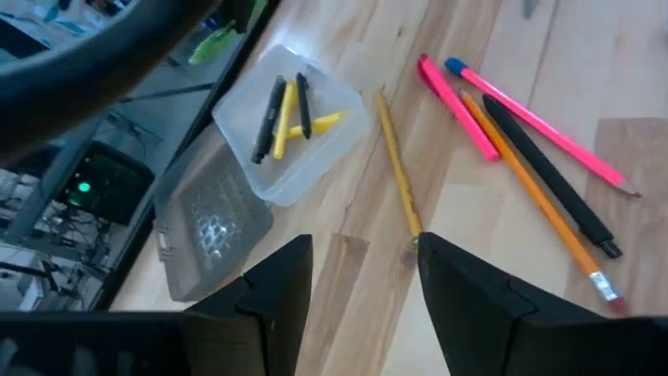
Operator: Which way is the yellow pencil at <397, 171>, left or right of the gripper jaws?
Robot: right
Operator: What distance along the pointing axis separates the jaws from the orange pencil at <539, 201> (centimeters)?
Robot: 9.6 cm
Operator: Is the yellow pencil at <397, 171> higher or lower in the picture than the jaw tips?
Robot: higher
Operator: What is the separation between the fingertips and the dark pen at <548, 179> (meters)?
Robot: 0.160 m
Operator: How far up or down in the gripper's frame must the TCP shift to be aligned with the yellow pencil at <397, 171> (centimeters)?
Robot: down: 2.5 cm
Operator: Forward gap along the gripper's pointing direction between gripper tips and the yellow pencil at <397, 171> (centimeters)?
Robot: 17.4 cm
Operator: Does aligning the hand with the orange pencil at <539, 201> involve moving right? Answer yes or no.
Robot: yes
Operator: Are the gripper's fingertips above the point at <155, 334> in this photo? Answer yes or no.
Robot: yes
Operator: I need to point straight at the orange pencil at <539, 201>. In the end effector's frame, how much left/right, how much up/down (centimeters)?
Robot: right: 11.4 cm, then down: 2.1 cm
